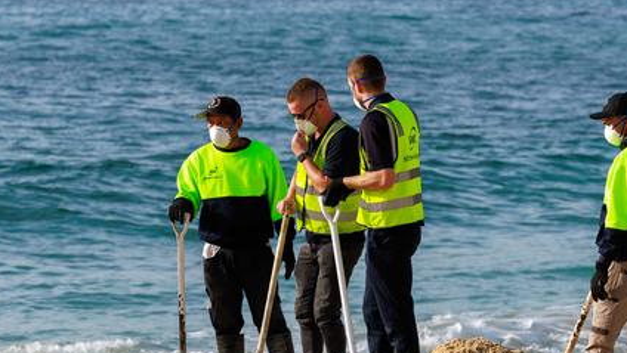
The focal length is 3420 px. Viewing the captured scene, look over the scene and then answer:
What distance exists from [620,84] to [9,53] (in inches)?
641

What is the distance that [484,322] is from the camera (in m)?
26.1

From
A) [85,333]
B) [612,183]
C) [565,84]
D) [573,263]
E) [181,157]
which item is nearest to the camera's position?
[612,183]

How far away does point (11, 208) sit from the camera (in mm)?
36635

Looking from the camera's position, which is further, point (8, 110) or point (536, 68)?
point (536, 68)

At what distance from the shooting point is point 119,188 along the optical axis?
39998 mm

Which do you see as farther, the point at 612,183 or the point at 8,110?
the point at 8,110

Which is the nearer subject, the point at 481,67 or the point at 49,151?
the point at 49,151

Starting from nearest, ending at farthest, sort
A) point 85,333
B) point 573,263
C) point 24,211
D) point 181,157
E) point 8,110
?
point 85,333
point 573,263
point 24,211
point 181,157
point 8,110

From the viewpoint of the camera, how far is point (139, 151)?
45532 millimetres

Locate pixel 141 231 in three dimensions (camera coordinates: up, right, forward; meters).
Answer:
(-0.56, -1.75, 34.72)

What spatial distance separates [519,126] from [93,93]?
11.1 meters

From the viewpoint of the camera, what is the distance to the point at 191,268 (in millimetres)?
29795

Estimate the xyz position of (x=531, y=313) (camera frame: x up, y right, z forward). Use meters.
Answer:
(-1.08, 1.72, 26.97)

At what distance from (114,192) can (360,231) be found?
21857 millimetres

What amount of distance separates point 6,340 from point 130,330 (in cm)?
115

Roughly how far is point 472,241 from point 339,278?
55.7 feet

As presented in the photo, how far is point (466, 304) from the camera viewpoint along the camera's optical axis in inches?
1079

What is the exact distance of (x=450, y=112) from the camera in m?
55.8

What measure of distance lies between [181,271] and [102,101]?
39.8 meters

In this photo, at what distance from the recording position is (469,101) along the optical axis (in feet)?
195

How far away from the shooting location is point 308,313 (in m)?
17.6

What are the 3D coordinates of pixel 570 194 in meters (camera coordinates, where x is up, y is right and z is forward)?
(-0.21, 3.00, 39.99)
